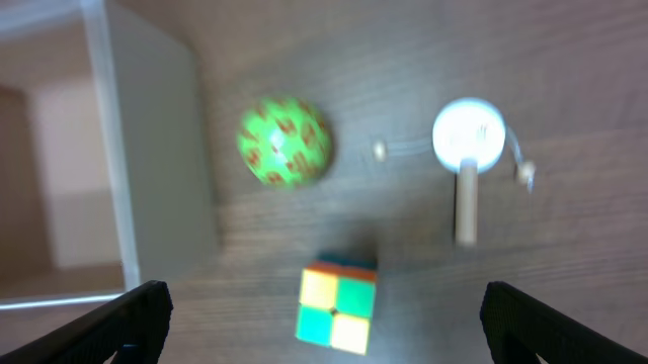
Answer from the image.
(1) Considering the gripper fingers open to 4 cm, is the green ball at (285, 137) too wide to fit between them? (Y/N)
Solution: Y
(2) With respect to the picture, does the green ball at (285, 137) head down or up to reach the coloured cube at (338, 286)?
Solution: down
